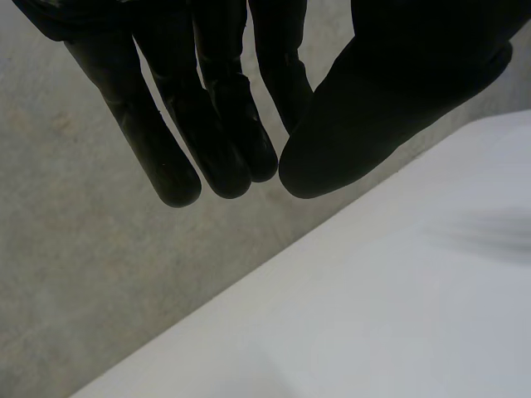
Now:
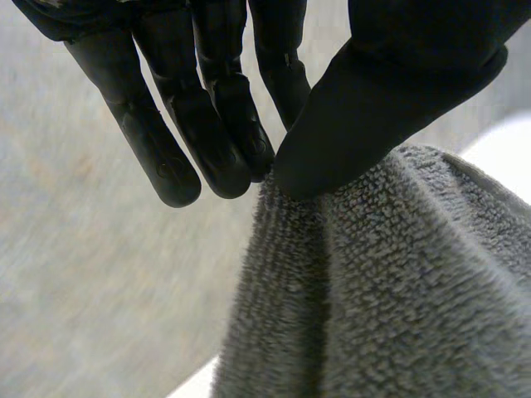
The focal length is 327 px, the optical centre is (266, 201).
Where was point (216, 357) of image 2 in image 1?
[182, 320]
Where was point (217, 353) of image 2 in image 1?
[184, 317]
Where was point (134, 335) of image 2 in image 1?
[102, 292]
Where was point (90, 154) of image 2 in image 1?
[68, 107]
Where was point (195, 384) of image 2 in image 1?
[159, 343]
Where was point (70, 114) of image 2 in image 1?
[50, 63]
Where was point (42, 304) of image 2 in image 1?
[9, 254]
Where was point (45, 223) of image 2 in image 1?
[16, 172]
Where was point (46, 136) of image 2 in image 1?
[23, 83]
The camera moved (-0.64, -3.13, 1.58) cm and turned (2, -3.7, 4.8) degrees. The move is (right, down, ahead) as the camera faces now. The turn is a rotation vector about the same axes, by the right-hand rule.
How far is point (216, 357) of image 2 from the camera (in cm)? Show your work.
Same point in image 1: (182, 320)
Lens distortion: small
Without the rotation = (182, 320) rotated by (-2, 3.7, -4.8) degrees = (214, 337)
Shift in y = 337 - 357 = -20 px
Pixels from centre = 337 - 201 = 136 px
Depth = (focal length * move down - pixels from centre * move ahead) / shift = (327 * (-3.13) - 136 * 1.58) / (-20) = (-1023.51 - 214.88) / (-20) = -1238.39 / (-20) = 61.9 cm
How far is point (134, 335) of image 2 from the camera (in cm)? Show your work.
Same point in image 1: (102, 292)
Lens distortion: small
Without the rotation = (102, 292) rotated by (-2, 3.7, -4.8) degrees = (134, 314)
Shift in y = 314 - 335 = -21 px
Pixels from centre = 314 - 201 = 113 px
Depth = (focal length * move down - pixels from centre * move ahead) / shift = (327 * (-3.13) - 113 * 1.58) / (-21) = (-1023.51 - 178.54) / (-21) = -1202.05 / (-21) = 57.2 cm
